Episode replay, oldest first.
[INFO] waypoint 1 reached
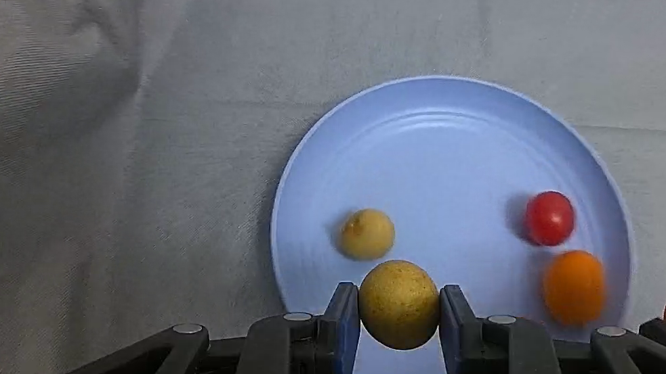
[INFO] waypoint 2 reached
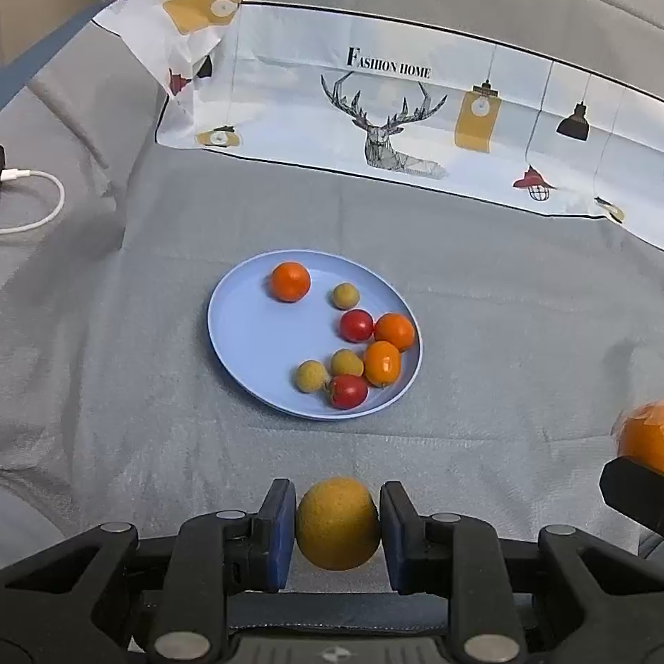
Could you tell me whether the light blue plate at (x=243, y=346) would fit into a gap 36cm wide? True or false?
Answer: True
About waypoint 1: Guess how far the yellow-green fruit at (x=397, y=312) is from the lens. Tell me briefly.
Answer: Somewhere near 12.8cm.
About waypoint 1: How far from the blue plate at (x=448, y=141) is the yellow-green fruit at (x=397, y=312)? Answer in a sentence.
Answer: They're about 17.5cm apart.
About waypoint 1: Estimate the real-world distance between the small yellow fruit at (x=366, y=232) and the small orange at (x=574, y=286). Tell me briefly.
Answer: ~10.8cm
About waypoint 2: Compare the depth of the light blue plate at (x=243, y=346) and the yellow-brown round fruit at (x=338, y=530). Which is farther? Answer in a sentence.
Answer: The farther one is the light blue plate.
